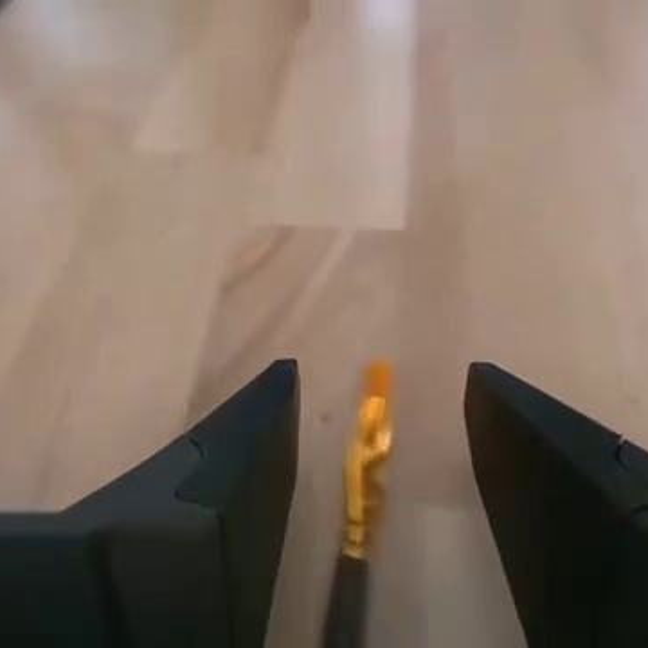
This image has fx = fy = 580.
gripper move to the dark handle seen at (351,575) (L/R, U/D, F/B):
8 millimeters left, then 23 millimeters down, then 14 millimeters back
